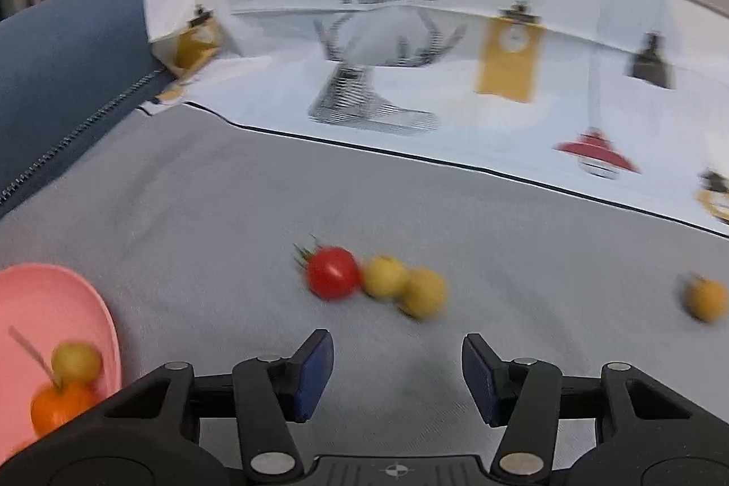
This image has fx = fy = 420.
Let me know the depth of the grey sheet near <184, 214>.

285 mm

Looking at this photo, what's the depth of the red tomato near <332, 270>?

239 mm

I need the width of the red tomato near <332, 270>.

31 mm

